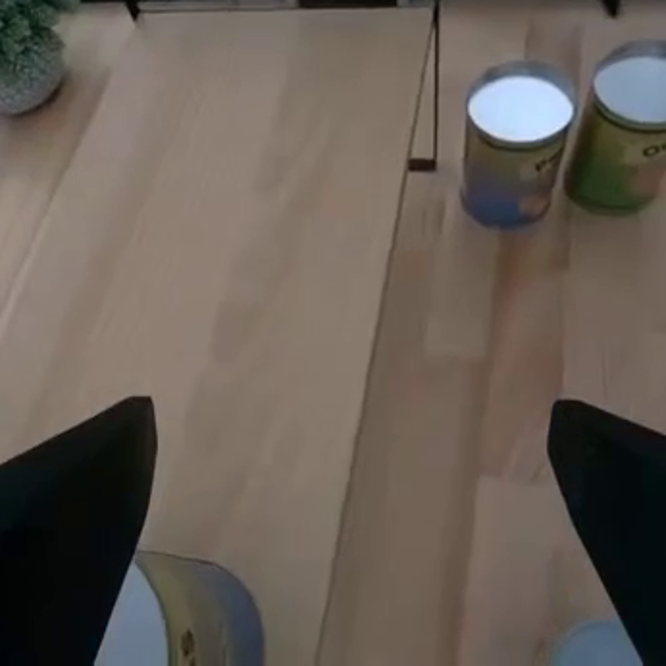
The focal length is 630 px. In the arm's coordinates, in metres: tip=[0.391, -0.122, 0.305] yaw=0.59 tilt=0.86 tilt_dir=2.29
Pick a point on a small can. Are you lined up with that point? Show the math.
Small can: pixel (653, 77)
Spot straight below the gripper: (405, 598)
Gap right in the image ≈ 0.175 m
Gap up in the image ≈ 0.280 m
Image right, in the arm's axes = (cos(yaw), sin(yaw)) = (cos(0.59), sin(0.59)) = (0.831, 0.556)
Image up, in the arm's axes = (-sin(yaw), cos(yaw)) = (-0.556, 0.831)
Move = gap right × image right + gap up × image up = 0.175 × (0.831, 0.556) + 0.280 × (-0.556, 0.831) = (-0.010, 0.330) m
New position = tip + move = (0.391, -0.122) + (-0.010, 0.330) = (0.381, 0.208) m
Length of the move = √((-0.010)² + 0.330²) = 0.330 m
Lined up (within 0.02 m)? 0.330 ≥ 0.02, so no
